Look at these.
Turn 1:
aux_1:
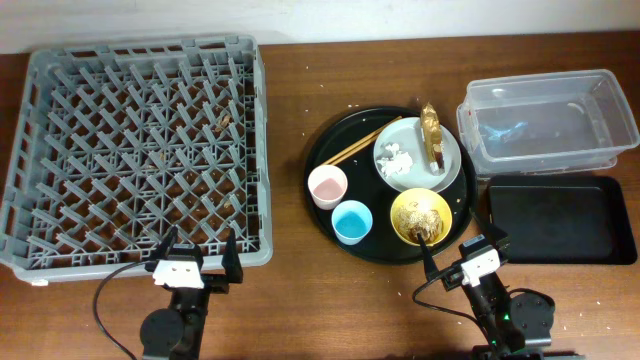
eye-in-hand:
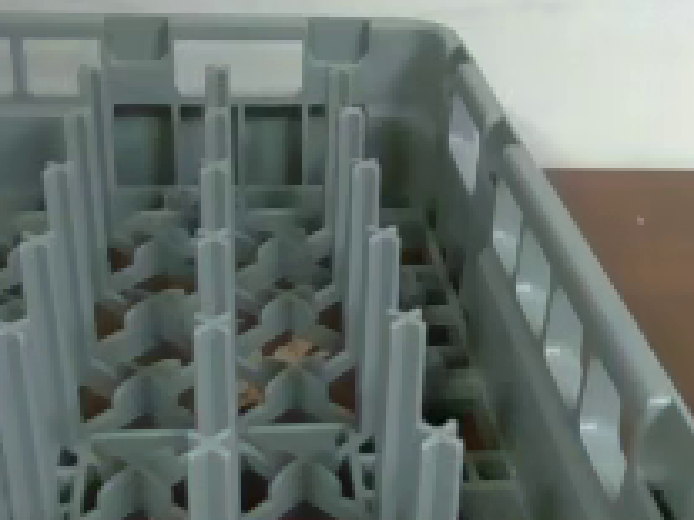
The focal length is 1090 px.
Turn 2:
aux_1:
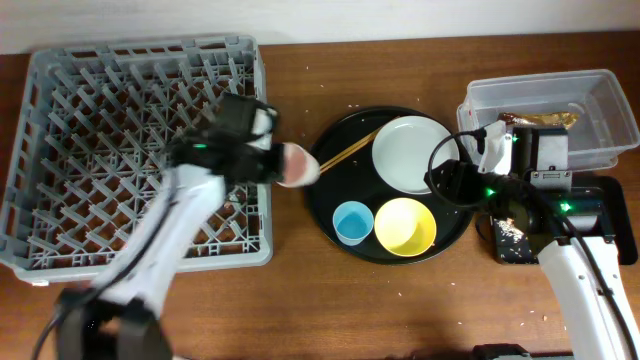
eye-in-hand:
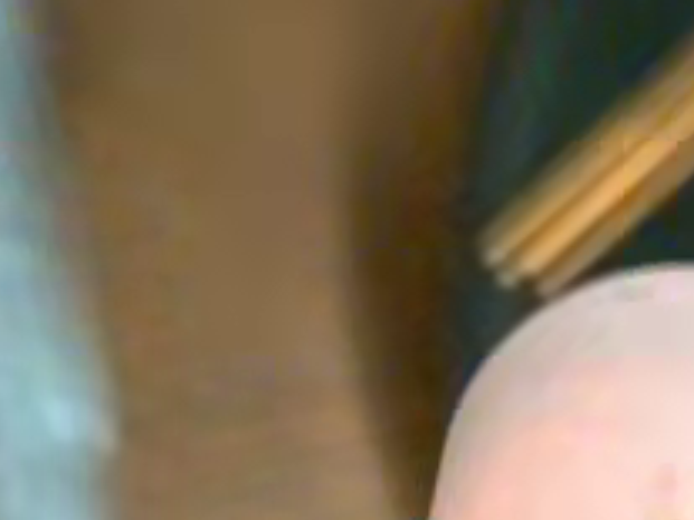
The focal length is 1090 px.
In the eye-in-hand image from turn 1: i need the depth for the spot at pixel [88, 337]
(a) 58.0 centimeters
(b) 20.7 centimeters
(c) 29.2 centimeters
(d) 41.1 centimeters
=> d
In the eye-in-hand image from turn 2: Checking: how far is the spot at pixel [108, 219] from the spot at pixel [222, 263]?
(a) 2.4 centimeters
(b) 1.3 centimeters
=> a
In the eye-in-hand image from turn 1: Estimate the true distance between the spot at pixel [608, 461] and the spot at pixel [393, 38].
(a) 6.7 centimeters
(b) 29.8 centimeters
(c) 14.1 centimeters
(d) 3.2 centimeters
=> b
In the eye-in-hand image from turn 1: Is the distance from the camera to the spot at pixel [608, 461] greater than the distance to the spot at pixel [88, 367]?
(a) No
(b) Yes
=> a
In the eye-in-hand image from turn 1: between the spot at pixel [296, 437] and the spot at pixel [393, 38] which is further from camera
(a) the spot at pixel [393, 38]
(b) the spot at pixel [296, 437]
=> a
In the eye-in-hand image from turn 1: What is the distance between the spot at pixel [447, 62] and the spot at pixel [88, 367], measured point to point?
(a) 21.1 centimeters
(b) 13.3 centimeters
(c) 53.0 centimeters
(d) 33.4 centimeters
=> a
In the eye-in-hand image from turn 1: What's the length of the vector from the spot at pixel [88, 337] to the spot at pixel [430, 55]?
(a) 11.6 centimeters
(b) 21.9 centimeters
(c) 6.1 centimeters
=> b
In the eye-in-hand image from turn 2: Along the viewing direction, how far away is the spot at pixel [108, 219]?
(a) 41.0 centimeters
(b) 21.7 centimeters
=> b
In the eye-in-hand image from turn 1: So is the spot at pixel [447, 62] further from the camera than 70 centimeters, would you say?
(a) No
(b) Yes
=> a
